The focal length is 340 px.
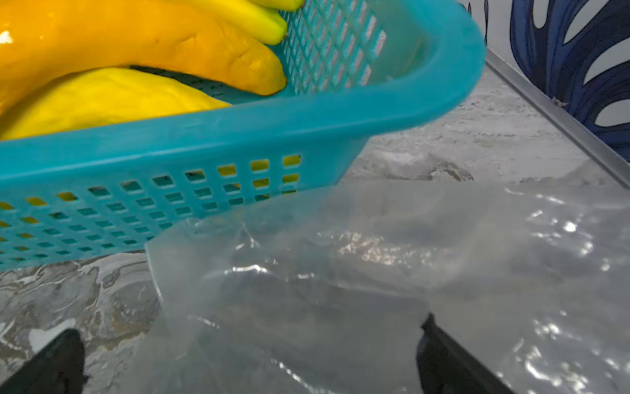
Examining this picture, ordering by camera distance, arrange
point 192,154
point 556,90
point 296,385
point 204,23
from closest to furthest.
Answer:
point 192,154
point 296,385
point 204,23
point 556,90

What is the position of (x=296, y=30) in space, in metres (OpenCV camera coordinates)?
(-0.014, -0.108, 0.227)

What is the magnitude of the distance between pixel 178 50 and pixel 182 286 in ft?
0.365

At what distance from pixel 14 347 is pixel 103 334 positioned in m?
0.040

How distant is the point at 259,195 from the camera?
15.7 cm

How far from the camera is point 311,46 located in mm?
208

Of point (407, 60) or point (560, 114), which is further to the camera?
point (560, 114)

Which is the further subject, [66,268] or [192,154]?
[66,268]

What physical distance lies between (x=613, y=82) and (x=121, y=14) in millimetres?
315

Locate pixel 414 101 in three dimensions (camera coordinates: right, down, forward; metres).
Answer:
(0.027, -0.026, 0.101)

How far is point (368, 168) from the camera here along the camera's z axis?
207 mm

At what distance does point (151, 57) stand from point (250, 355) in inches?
5.42

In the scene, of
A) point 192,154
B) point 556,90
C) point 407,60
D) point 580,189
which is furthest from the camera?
point 556,90

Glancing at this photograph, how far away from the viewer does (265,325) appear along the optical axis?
154mm

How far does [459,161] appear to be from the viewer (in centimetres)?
21.5

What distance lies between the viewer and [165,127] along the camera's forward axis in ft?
0.302

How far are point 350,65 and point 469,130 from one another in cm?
10.1

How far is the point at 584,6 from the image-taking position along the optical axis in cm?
26.4

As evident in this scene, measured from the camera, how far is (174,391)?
13.8 centimetres

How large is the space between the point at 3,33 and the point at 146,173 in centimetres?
8.9

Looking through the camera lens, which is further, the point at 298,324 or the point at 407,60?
the point at 298,324

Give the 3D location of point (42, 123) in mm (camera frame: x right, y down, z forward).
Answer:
(-117, -29, 126)

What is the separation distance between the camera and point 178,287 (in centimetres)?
15.9
